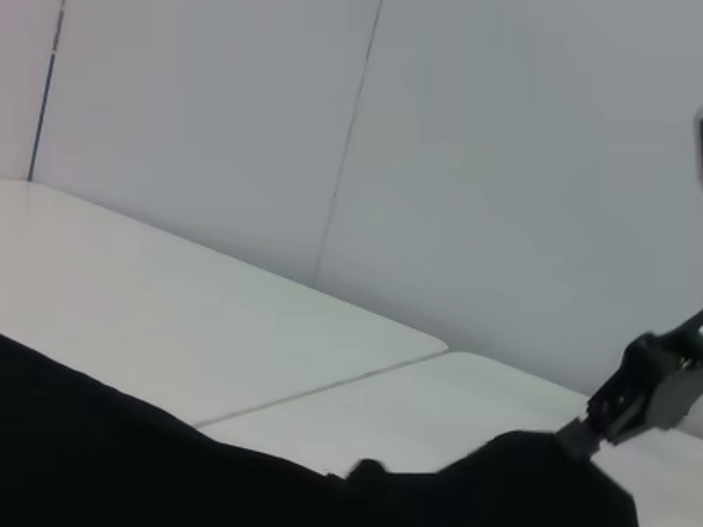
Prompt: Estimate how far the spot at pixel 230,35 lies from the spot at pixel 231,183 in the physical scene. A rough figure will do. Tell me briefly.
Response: Just about 15 centimeters.

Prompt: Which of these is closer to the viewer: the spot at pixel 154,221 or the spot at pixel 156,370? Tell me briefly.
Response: Closer: the spot at pixel 156,370

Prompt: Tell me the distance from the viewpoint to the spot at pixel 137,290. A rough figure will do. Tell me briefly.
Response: 85 centimeters from the camera.

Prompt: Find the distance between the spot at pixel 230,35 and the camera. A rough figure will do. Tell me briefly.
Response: Estimated at 101 centimeters.

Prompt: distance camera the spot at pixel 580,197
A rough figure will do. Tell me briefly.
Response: Somewhere near 88 centimeters.

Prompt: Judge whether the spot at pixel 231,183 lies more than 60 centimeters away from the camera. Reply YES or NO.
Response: YES

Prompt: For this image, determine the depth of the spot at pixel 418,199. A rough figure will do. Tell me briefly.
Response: Around 94 centimeters.

